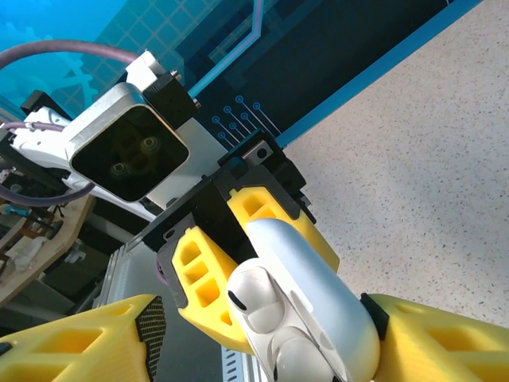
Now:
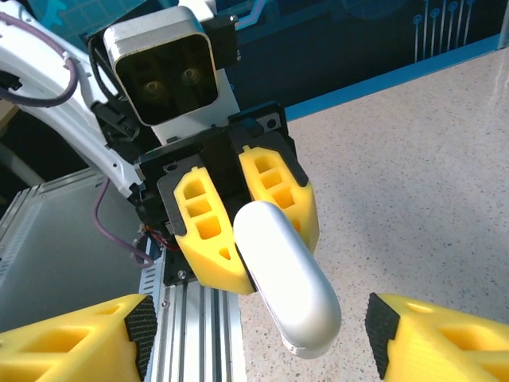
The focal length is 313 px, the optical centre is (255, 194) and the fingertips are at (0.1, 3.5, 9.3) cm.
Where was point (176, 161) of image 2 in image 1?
[174, 225]
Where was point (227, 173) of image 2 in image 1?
[231, 220]
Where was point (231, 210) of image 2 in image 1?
[237, 262]
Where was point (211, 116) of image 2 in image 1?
[202, 165]
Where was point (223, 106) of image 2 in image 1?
[208, 152]
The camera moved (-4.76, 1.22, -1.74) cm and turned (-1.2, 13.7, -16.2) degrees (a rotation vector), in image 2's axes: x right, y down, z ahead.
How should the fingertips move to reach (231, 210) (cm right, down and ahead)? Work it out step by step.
In image 1: (237, 262)
Lens distortion: small
Without the rotation = (237, 262) rotated by (1.2, -13.7, 16.2) degrees = (142, 240)
Shift in x = 142 - 231 = -89 px
Pixels from centre = 142 - 255 = -113 px
Depth = (focal length * move right - pixels from centre * move ahead) / shift = (313 * (-4.76) - (-113) * (-1.74)) / (-89) = (-1489.88 - 196.62) / (-89) = -1686.5 / (-89) = 18.9 cm
Right of the camera = (x - centre x) * depth / focal length = (231 - 255) * 18.9 / 313 = -1.4 cm
Down from the camera = (y - centre y) * depth / focal length = (210 - 194) * 18.9 / 313 = 1.0 cm
From the fingertips = (right, down, depth) - fingertips = (-1.4, 1.0, 18.9) - (0.1, 3.5, 9.3) = (-1.5, -2.5, 9.6) cm
Is that point where the fingertips would close? no
